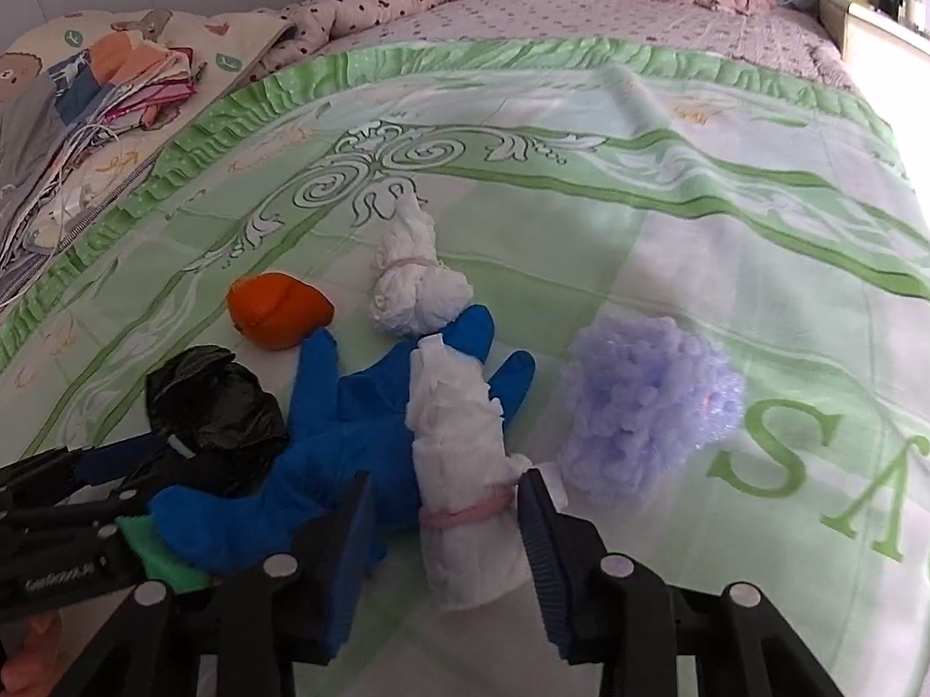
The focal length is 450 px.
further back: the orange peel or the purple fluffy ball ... the orange peel
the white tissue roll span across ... 2.8 cm
